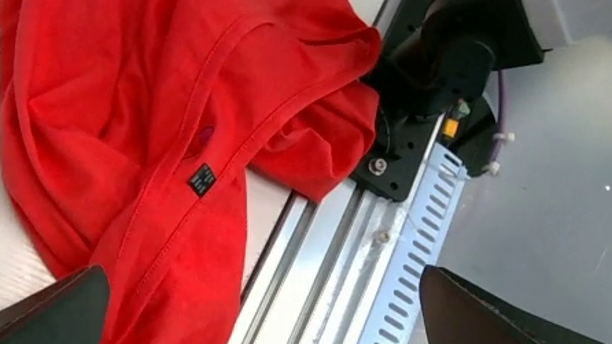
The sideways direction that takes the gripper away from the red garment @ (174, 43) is right.
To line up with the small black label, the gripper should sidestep left.
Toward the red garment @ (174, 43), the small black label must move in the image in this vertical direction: up.
